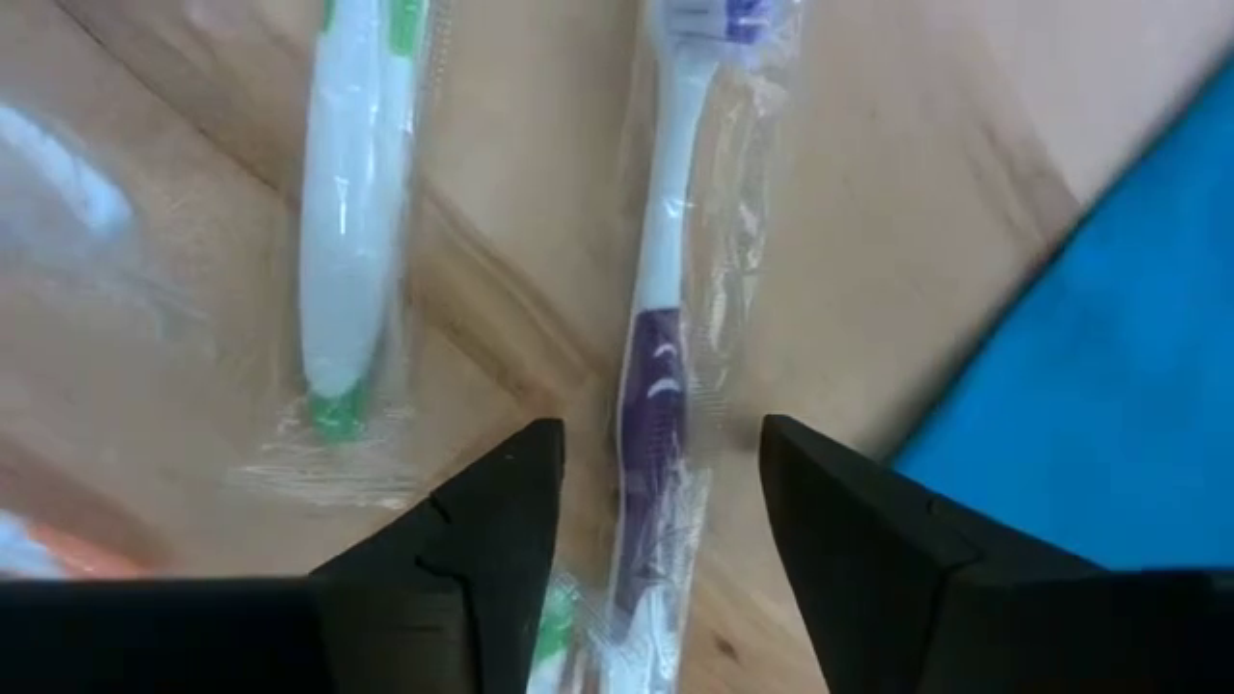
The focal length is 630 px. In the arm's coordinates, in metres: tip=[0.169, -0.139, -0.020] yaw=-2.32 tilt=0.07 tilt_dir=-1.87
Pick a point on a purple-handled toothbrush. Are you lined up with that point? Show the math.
Purple-handled toothbrush: at (656, 367)
Spot straight below the gripper: (672, 448)
Error right in the image ≈ -0.006 m
Error up in the image ≈ 0.019 m
Image right, in the arm's axes = (cos(yaw), sin(yaw)) = (cos(-2.32), sin(-2.32)) = (-0.681, -0.732)
Image up, in the arm's axes = (-sin(yaw), cos(yaw)) = (0.732, -0.681)
Move = error right × image right + error up × image up = -0.006 × (-0.681, -0.732) + 0.019 × (0.732, -0.681) = (0.018, -0.009) m
New position = tip + move = (0.169, -0.139) + (0.018, -0.009) = (0.187, -0.148) m
Distance to move = √(0.018² + (-0.009)²) = 0.02012 m
Lined up (within 0.02 m)? 0.02012 ≥ 0.02, so no
